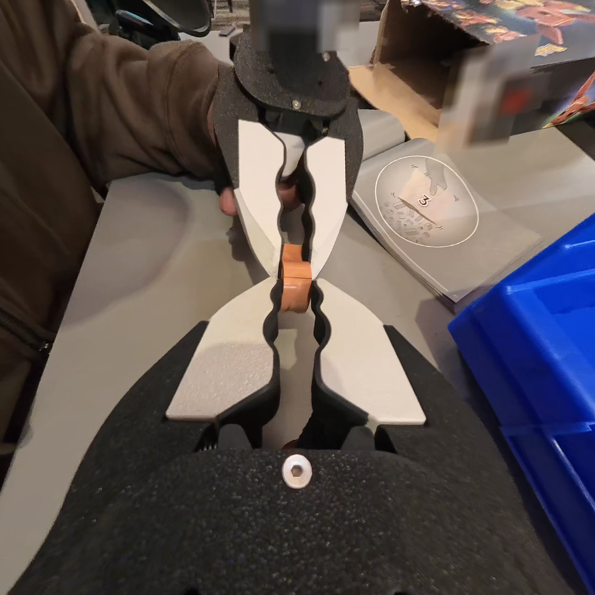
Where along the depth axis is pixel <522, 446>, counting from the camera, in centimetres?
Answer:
Roughly 12.7 centimetres
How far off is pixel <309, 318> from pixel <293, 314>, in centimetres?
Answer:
Roughly 1.3 centimetres
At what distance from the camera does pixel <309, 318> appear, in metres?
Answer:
Roughly 0.201 metres
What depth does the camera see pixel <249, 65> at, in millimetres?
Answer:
Roughly 142 millimetres
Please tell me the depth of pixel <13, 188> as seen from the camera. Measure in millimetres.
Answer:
Roughly 179 millimetres
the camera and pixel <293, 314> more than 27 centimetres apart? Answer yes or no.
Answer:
No
